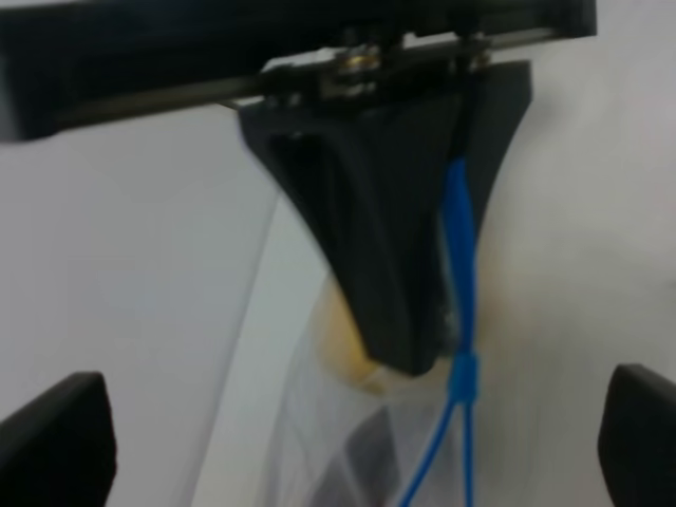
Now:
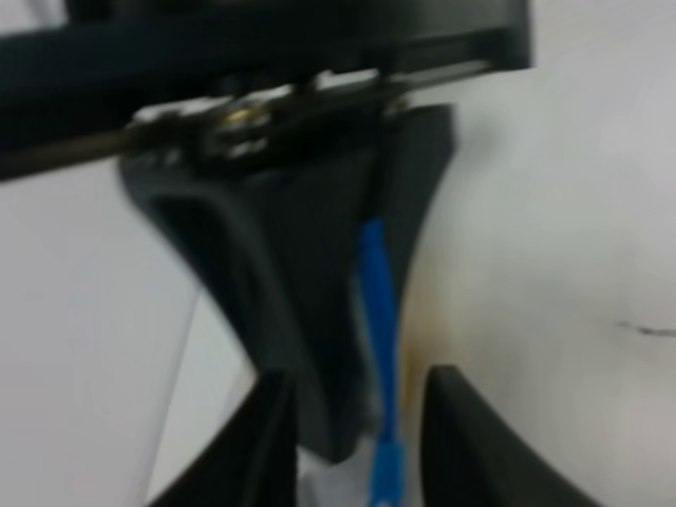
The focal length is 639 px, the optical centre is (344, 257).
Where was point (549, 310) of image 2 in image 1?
[607, 270]
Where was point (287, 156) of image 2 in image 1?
[392, 98]
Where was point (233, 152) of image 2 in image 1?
[350, 92]
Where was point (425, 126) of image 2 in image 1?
[507, 77]
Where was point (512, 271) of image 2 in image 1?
[571, 235]
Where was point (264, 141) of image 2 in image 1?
[374, 84]
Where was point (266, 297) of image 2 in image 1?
[363, 227]
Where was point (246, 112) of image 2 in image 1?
[362, 58]
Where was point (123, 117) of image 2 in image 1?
[255, 65]
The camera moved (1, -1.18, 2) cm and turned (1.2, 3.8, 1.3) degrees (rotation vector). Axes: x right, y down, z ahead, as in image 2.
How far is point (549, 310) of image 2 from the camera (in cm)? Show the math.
In image 1: (607, 270)
Lens distortion: small
With the camera's turn undone = (607, 270) rotated by (-1.2, -3.8, -1.3) degrees = (559, 278)
Shift in y = 278 - 310 = -32 px
Pixels from centre = 278 - 257 = 21 px
Depth = (focal length × move down - pixels from centre × move ahead) / shift = (639 × (-1.18) - 21 × 2) / (-32) = (-754.02 - 42) / (-32) = -796.02 / (-32) = 24.9 cm
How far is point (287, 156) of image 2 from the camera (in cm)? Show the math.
In image 1: (392, 98)
Lens distortion: small
With the camera's turn undone = (392, 98) rotated by (-1.2, -3.8, -1.3) degrees = (346, 112)
Shift in x = 346 - 287 = 59 px
Pixels from centre = 346 - 344 = 2 px
Depth = (focal length × move right - pixels from centre × move ahead) / shift = (639 × 1 - 2 × 2) / 59 = (639 - 4) / 59 = 635 / 59 = 10.8 cm
